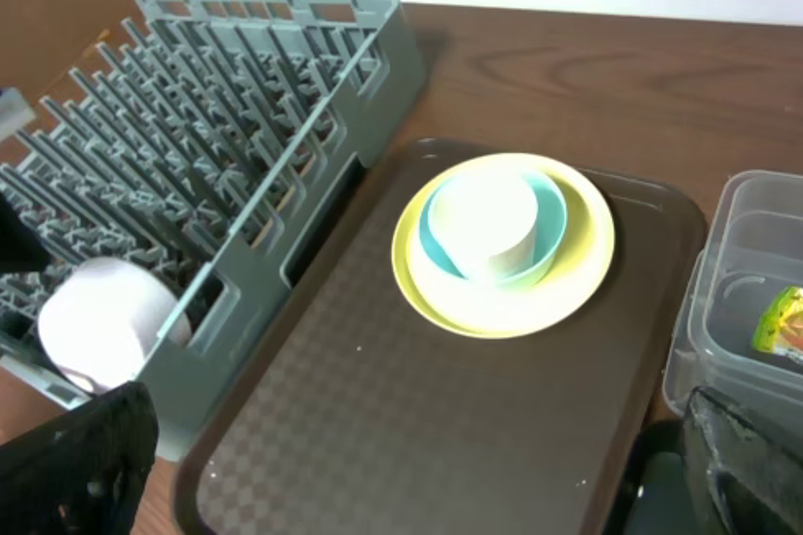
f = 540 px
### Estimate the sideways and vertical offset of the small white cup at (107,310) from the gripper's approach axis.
23.6 cm left / 15.0 cm down

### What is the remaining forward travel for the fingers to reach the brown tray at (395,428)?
23.0 cm

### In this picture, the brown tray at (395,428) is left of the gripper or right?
left

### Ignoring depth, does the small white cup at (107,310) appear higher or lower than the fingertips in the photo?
higher

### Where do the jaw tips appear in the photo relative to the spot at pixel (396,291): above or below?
below

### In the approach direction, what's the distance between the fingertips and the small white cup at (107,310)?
27.5 cm

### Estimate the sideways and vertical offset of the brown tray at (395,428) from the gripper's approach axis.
1.3 cm left / 22.3 cm down

